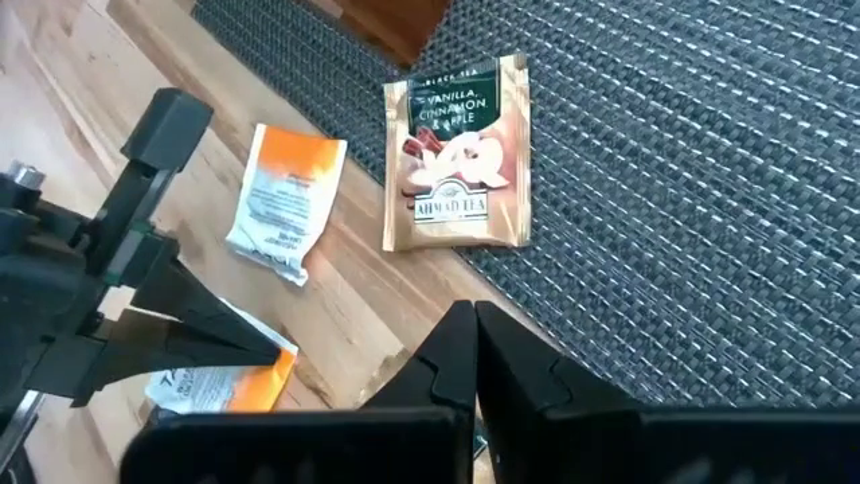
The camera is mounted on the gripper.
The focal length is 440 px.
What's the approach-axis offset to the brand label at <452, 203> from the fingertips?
3.1 in.

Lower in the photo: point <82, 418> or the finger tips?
Point <82, 418>.

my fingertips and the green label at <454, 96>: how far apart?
4.4 in.

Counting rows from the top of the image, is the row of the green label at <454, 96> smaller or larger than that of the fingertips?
Smaller.

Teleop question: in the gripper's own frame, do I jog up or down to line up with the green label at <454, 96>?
Up.

